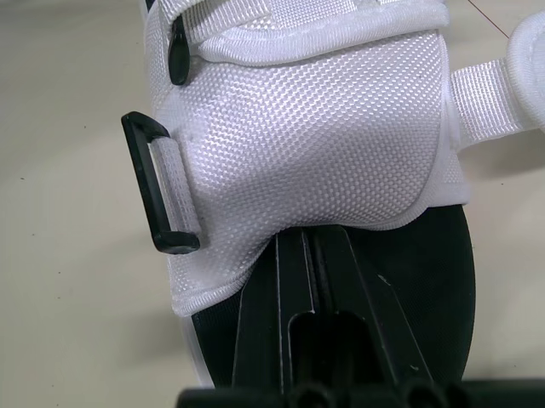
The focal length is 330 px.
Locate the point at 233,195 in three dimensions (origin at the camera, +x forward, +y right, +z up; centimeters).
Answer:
(7.7, -0.9, 0.3)

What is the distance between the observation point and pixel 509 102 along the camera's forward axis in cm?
9.1

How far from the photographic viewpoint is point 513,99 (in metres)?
0.091

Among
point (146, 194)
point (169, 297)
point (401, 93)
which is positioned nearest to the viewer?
point (146, 194)

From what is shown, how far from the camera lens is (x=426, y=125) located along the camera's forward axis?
8.3 cm

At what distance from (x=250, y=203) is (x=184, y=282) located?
27 mm

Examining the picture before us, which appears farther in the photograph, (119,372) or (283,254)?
(119,372)

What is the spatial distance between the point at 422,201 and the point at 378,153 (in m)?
0.020

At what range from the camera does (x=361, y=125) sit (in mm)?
79

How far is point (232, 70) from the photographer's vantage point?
81 millimetres

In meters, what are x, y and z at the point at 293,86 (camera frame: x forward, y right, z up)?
(0.079, 0.005, 0.029)

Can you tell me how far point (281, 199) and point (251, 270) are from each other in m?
0.018

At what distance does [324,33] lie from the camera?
0.079m

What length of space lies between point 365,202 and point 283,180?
2.2 cm

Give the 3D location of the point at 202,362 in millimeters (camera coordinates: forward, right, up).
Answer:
(90, -19, -43)

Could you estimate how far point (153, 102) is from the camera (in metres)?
0.094

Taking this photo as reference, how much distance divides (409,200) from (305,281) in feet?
0.129

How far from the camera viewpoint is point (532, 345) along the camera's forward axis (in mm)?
103

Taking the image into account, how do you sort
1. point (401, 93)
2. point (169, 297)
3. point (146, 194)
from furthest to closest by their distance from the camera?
point (169, 297) > point (401, 93) > point (146, 194)

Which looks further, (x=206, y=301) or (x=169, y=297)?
(x=169, y=297)

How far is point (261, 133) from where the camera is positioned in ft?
0.254

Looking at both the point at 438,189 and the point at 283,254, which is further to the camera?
the point at 438,189
